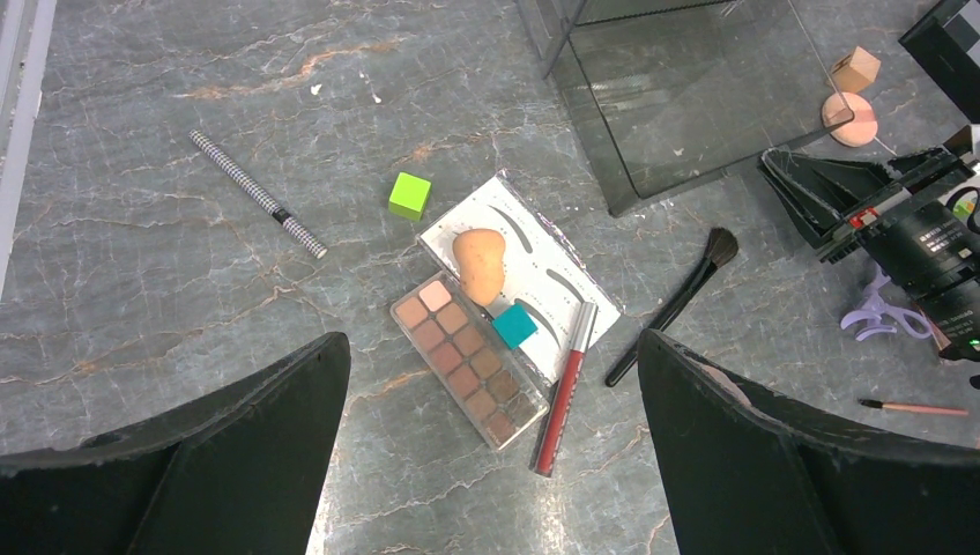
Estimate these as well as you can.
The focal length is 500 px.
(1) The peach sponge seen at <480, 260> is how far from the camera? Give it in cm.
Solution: 35.3 cm
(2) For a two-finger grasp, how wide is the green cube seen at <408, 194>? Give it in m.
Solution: 0.027 m
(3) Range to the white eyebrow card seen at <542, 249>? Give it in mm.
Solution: 401 mm
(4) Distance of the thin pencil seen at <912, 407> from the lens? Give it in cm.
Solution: 44.1 cm
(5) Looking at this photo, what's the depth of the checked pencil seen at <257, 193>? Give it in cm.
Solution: 36.0 cm
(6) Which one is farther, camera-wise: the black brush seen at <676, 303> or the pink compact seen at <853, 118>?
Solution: the pink compact
